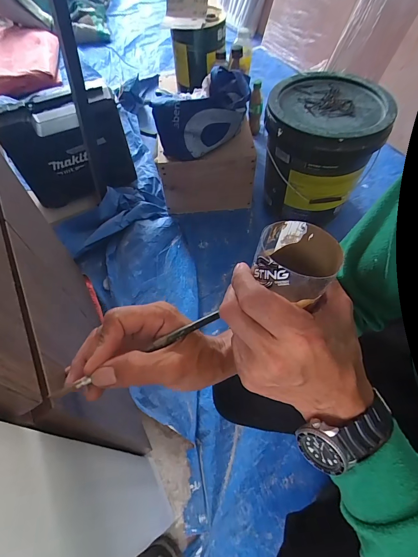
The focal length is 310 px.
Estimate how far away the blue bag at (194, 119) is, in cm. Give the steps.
Edges: (157, 133), (251, 90)
Physical span ≈ 26.4 cm
Apparent span = √((251 - 157)² + (133 - 90)²) = 103 px
Depth = focal length × physical span / apparent span = 310 × 26.4 / 103 = 79.5 cm
